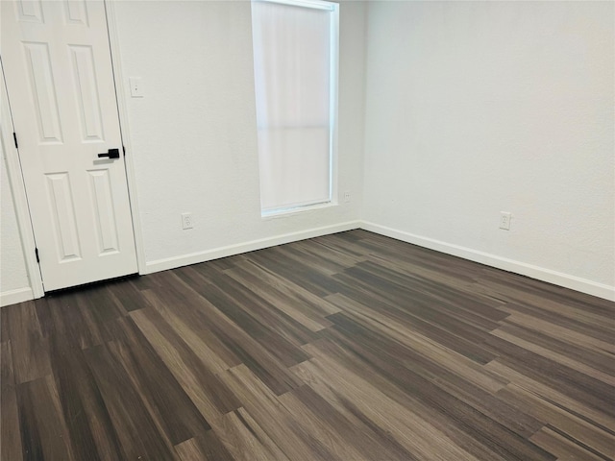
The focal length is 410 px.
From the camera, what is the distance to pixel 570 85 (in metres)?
2.68

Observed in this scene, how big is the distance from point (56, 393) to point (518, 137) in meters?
3.26

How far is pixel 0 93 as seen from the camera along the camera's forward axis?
2488 millimetres

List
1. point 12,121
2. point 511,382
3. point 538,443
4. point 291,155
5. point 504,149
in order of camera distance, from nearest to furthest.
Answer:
point 538,443 → point 511,382 → point 12,121 → point 504,149 → point 291,155

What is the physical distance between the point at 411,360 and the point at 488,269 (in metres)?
1.55

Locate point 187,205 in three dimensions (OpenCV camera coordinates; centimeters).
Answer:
(-98, -21, 333)

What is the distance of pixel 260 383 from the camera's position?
1898 mm

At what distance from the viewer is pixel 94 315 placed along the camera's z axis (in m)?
2.57

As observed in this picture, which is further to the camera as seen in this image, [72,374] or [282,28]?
[282,28]

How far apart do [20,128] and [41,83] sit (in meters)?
0.32

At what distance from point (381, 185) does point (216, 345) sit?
257 centimetres

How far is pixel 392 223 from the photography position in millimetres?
4141

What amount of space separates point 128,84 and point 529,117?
2880mm

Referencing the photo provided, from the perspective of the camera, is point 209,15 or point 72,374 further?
point 209,15

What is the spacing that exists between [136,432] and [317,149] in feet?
10.2

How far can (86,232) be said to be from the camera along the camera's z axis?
294 centimetres

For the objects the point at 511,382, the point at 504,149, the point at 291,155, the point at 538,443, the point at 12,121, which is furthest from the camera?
the point at 291,155

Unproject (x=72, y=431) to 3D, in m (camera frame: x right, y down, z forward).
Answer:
(-0.94, 0.80, 1.62)

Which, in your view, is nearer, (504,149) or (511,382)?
(511,382)

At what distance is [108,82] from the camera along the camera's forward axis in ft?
9.29

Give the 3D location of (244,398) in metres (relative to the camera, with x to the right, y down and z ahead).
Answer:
(-0.28, 0.74, 1.80)

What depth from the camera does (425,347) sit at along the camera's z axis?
2.18 meters

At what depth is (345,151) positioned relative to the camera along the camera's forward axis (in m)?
4.21
